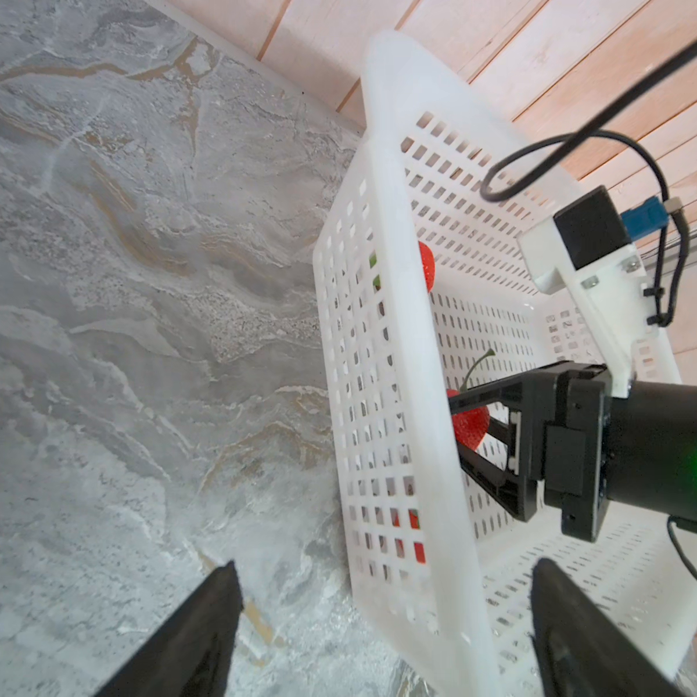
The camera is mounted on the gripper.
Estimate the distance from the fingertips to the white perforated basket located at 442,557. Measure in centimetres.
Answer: Roughly 2.0 cm
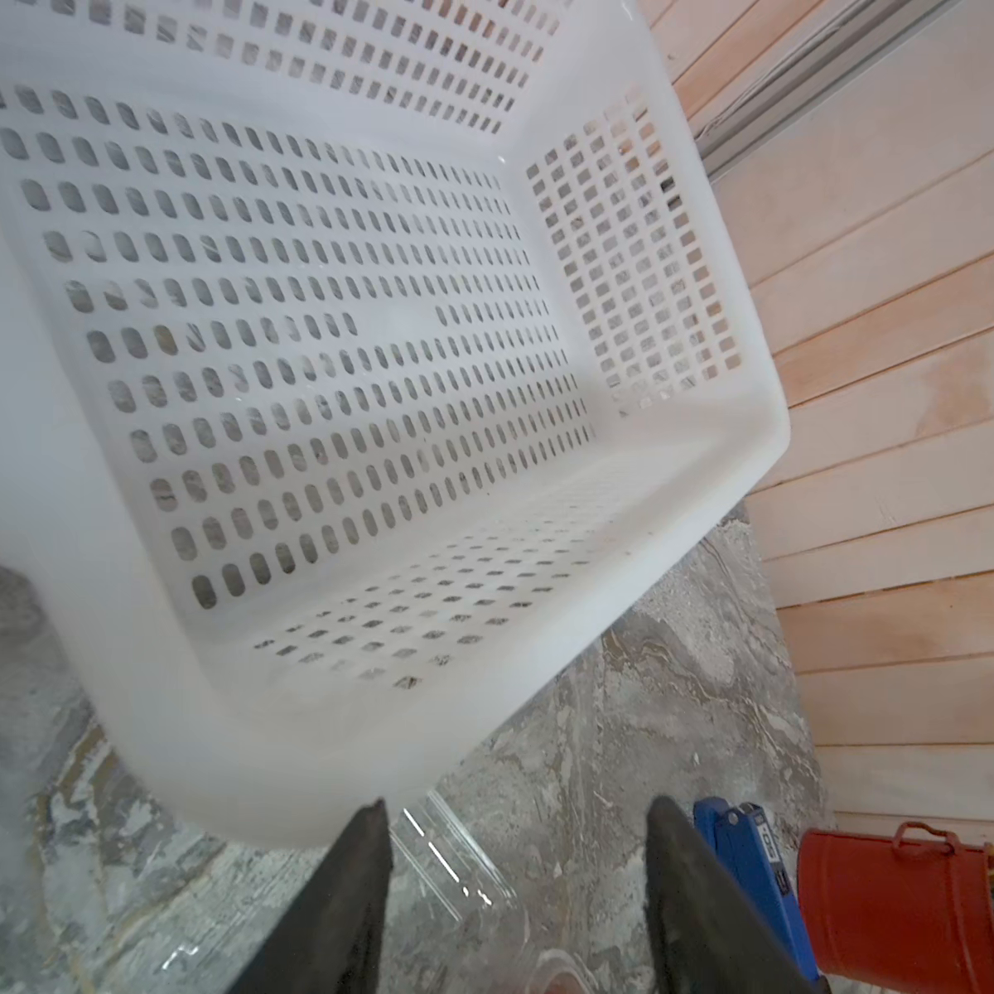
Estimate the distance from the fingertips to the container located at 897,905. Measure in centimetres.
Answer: Roughly 42.0 cm
